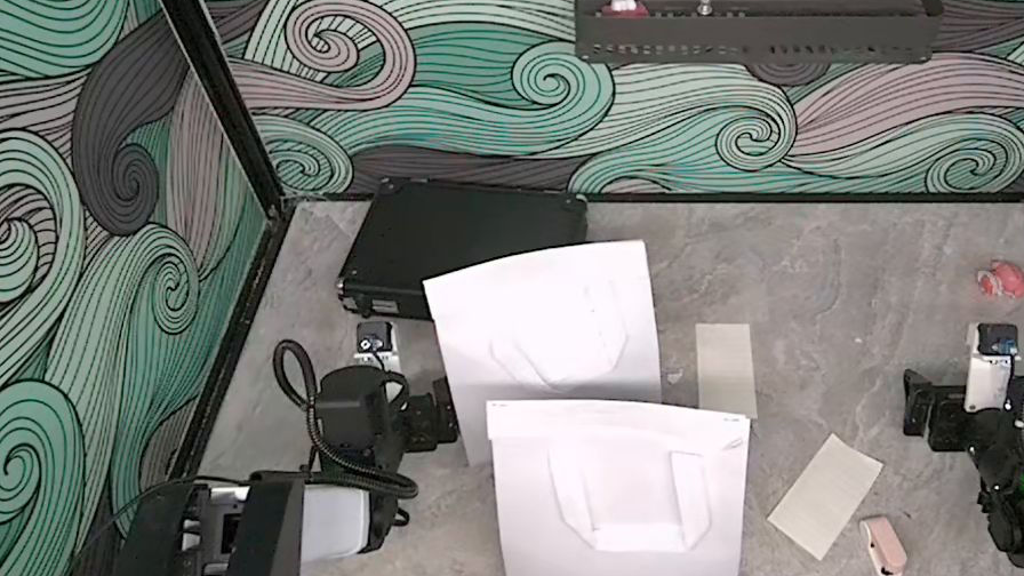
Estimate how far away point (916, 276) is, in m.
1.148
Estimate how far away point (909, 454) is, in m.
0.970
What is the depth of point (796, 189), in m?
1.271
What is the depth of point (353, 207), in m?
1.232
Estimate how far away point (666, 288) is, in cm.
113.2
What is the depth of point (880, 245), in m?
1.187
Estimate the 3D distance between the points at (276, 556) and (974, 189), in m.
1.121
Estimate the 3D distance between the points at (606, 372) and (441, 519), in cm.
25.2
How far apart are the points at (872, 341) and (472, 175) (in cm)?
61.7
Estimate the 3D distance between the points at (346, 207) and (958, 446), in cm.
89.3
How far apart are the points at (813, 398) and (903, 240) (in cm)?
31.5
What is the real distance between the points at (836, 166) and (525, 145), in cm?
46.2
